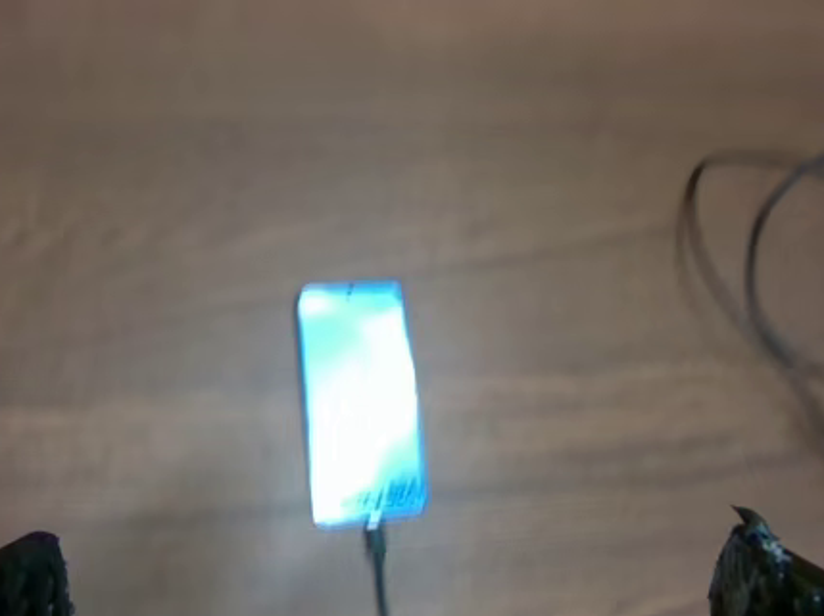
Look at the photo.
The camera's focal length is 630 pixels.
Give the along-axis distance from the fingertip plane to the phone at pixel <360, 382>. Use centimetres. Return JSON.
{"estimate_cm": 30}
